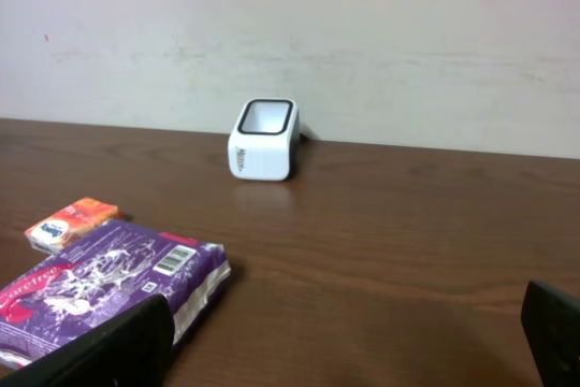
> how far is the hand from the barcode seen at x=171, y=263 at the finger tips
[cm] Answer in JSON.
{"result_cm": 21.9}
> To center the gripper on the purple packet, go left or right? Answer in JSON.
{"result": "left"}
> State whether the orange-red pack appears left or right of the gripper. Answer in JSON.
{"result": "left"}
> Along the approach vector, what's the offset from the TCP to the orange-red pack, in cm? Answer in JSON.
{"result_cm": 24.7}
